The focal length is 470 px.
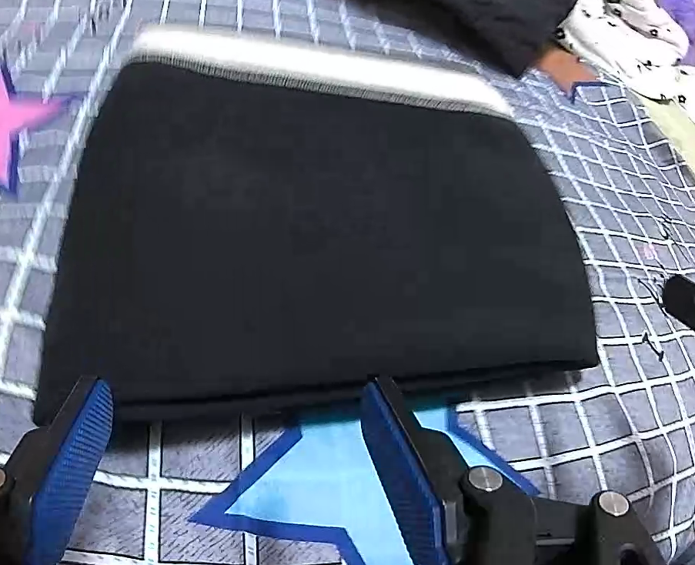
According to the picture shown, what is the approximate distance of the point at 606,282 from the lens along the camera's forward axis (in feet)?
1.20

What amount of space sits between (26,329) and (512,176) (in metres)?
0.31

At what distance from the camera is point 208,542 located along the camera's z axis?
0.552 ft

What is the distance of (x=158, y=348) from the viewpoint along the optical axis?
0.18 meters

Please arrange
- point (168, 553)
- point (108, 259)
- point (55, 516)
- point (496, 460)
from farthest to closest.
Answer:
point (496, 460)
point (108, 259)
point (168, 553)
point (55, 516)

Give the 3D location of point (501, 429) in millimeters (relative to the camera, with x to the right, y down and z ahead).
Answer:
(89, 81, 249)

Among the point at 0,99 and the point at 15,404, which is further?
the point at 0,99

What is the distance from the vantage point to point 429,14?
595 mm

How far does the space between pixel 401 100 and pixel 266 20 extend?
24.5cm

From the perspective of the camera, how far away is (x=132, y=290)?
188 millimetres

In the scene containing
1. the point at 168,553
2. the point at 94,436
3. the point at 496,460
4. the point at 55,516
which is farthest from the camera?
the point at 496,460

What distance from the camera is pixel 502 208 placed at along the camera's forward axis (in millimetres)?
292

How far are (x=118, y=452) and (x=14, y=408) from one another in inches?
2.14

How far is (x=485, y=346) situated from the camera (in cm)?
23.2

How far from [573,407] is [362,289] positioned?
16.9 centimetres

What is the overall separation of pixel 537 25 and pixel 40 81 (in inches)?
23.27

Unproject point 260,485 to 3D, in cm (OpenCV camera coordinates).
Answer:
(-3.4, 8.9, 19.2)

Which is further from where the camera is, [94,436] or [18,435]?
[18,435]

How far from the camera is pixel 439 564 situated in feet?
0.22

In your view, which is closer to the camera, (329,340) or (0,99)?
(329,340)

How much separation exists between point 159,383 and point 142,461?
44 mm

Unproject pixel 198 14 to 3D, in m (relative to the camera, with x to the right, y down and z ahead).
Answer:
(-0.148, -0.291, 0.435)

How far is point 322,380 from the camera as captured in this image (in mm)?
192
